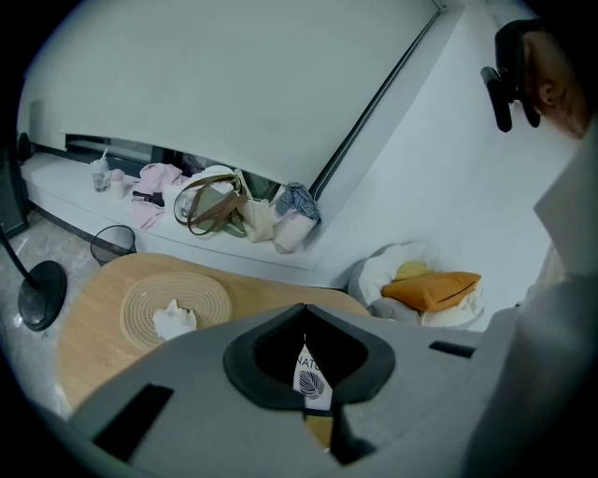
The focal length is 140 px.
The surface at 187,217 appears at a camera distance of 48.2 centimeters.
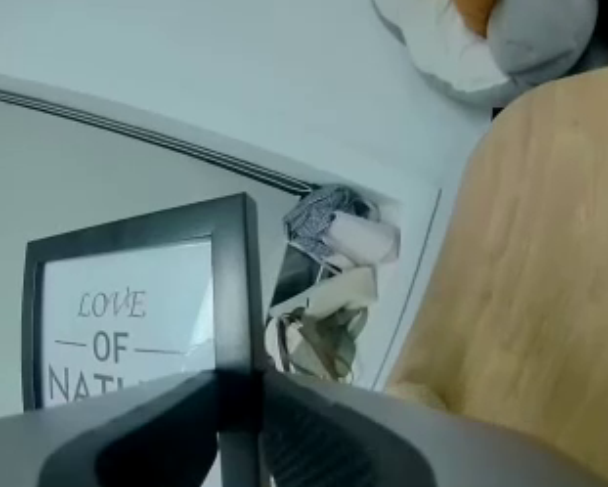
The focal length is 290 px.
The surface at 55,415 appears at a camera distance of 5.4 centimeters.
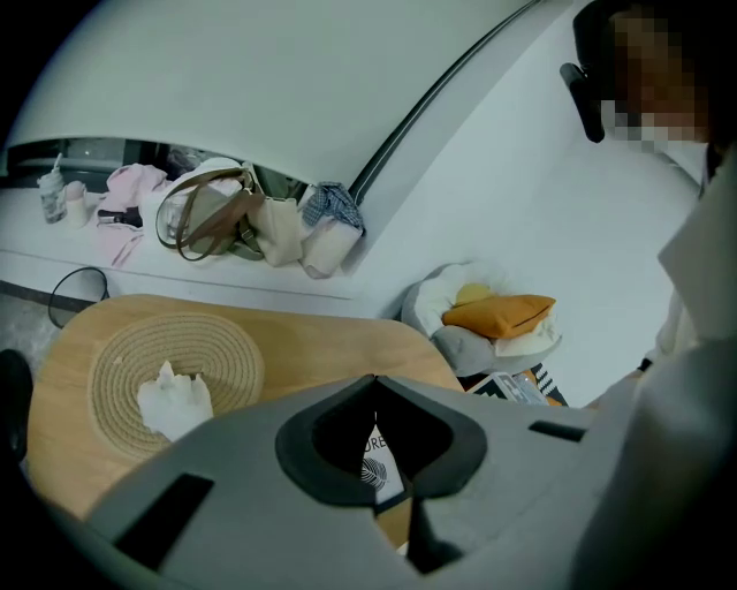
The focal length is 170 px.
The surface at 384,281 appears at a camera distance of 85.7 centimeters.
